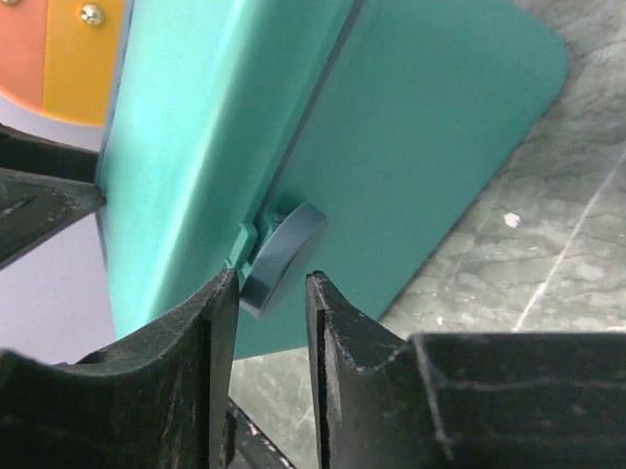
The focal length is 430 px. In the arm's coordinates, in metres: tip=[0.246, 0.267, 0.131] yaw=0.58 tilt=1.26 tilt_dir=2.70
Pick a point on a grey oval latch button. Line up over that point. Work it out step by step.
Grey oval latch button: pixel (286, 248)
Spot straight below the gripper: (486, 269)
Gap right in the image ≈ 0.012 m, after correcting for the viewing angle (in raw pixels, the point is left of the landing spot)
Gap up in the image ≈ 0.009 m
Image right, in the arm's axes = (cos(yaw), sin(yaw)) = (cos(0.58), sin(0.58)) = (0.836, 0.548)
Image up, in the arm's axes = (-sin(yaw), cos(yaw)) = (-0.548, 0.836)
Move = gap right × image right + gap up × image up = 0.012 × (0.836, 0.548) + 0.009 × (-0.548, 0.836) = (0.005, 0.014) m
Target = tip + move = (0.246, 0.267) + (0.005, 0.014) = (0.251, 0.281) m
Length of the move = √(0.005² + 0.014²) = 0.015 m
Lined up already (within 0.02 m)? 0.015 < 0.02, so yes
